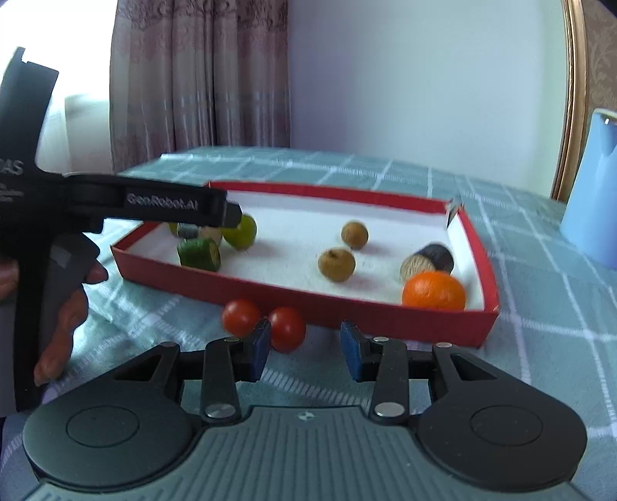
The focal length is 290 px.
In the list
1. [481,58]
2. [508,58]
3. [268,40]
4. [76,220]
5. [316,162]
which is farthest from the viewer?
[268,40]

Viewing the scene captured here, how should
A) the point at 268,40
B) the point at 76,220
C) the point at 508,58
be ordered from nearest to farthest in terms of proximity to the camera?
the point at 76,220 → the point at 508,58 → the point at 268,40

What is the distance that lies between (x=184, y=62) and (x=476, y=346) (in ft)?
3.687

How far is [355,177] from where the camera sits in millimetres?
494

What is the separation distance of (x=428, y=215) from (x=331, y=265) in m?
0.163

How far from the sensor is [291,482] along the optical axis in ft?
0.123

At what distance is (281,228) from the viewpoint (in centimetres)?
31.5

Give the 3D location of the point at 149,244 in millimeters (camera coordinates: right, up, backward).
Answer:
(-164, 13, -271)

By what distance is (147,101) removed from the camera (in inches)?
32.82

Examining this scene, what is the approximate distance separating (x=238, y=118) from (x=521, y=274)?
45.31 inches

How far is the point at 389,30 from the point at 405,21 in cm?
7.9

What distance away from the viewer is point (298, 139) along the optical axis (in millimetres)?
1381

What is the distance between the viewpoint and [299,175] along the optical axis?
499mm

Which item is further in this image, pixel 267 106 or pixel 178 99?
pixel 267 106

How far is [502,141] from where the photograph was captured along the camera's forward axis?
80.3 cm

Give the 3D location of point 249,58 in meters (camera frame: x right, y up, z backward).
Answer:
(-0.256, 0.906, -1.065)

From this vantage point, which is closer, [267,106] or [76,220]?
[76,220]

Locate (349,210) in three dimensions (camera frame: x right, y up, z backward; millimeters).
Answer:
(52, 56, -339)

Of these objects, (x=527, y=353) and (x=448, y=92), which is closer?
(x=527, y=353)

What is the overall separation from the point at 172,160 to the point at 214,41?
2.165 feet

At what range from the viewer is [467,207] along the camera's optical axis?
15.35 inches

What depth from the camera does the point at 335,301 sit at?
171 mm

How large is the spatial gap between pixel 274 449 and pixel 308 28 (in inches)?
58.55
